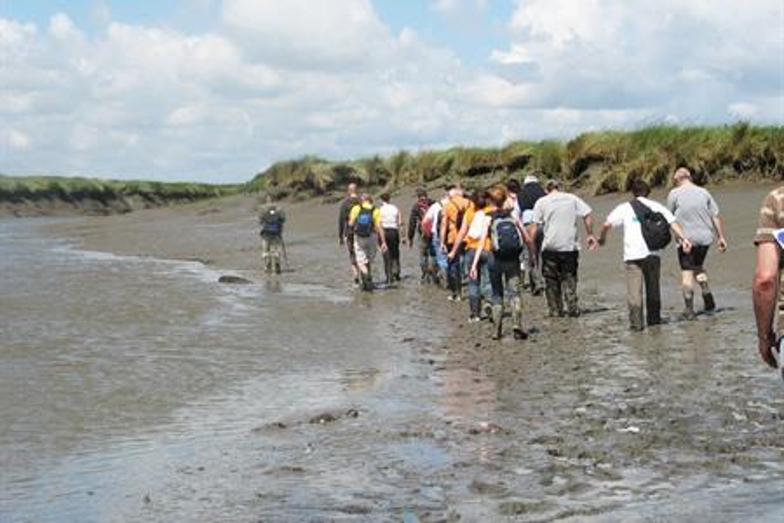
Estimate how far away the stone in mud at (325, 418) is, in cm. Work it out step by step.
Edges: (309, 423), (337, 415)
Physical span ≈ 21.8 cm
Apparent span = √((337 − 309)² + (423 − 415)²) = 29 px
Focal length ≈ 1220 px
Distance = focal length × physical span / apparent span = 1220 × 21.8 / 29 = 917.1 cm
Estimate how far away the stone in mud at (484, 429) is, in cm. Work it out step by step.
Edges: (468, 428), (501, 427)
Physical span ≈ 22.9 cm
Apparent span = √((501 − 468)² + (428 − 427)²) = 33 px
Distance = focal length × physical span / apparent span = 1220 × 22.9 / 33 = 846.6 cm
